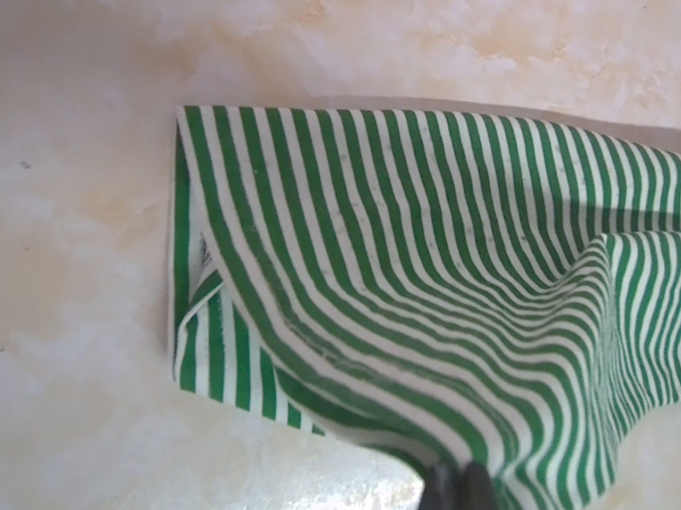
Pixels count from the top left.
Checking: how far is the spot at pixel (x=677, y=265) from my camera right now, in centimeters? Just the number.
26.1
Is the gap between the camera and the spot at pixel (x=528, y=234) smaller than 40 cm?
Yes.
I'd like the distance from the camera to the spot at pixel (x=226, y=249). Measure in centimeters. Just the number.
21.5
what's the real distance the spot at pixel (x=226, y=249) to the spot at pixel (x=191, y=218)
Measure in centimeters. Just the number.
1.7
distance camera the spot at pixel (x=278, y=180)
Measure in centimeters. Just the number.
22.0
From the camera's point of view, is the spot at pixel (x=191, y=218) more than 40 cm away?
No.
